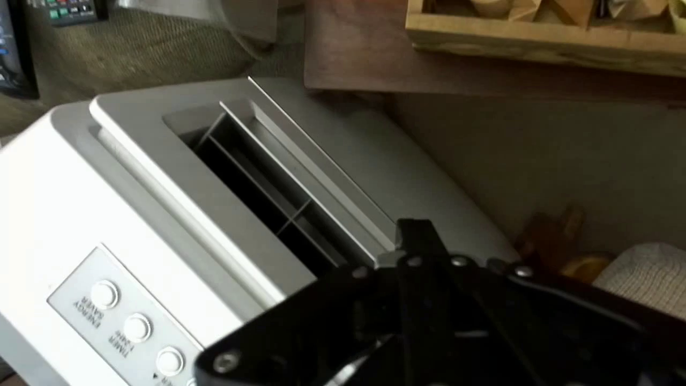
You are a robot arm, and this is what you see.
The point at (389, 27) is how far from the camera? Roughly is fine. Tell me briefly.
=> 40 centimetres, roughly.
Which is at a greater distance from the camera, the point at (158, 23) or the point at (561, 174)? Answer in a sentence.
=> It would be the point at (561, 174).
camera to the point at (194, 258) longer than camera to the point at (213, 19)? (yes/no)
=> No.
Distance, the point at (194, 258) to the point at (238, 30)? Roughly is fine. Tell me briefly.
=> About 21 centimetres.
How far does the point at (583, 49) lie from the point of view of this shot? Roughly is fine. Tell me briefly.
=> Approximately 27 centimetres.
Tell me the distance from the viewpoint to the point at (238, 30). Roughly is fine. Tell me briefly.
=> 34 centimetres.
